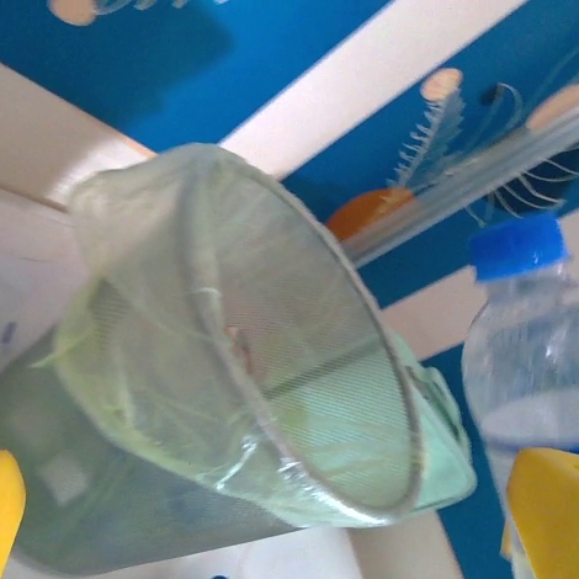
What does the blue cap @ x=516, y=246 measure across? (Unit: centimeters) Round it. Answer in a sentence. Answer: The breadth of the blue cap @ x=516, y=246 is about 2 centimeters.
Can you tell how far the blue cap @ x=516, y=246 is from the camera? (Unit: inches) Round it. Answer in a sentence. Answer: In this image, the depth of the blue cap @ x=516, y=246 is roughly 6 inches.
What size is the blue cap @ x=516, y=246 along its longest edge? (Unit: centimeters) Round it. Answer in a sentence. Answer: Judging from the image, the blue cap @ x=516, y=246 is about 3 centimeters long.
